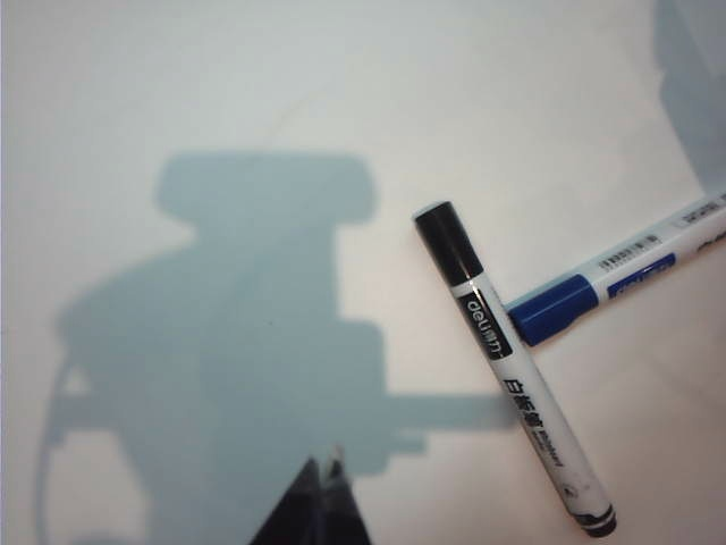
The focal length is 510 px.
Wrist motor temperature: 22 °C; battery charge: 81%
camera to the black marker at pixel column 504, row 376 distance pls
Approximately 7.8 inches.

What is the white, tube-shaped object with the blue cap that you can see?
It is a marker pen.

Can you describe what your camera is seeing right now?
Two whiteboard markers lie on a pale surface beside a large bluish-grey shadow, with the dark tip of my gripper at the bottom edge.

How far off is the surface at column 131, row 61 from whoever took this picture?
The depth is 8.3 inches.

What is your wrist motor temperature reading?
22 °C

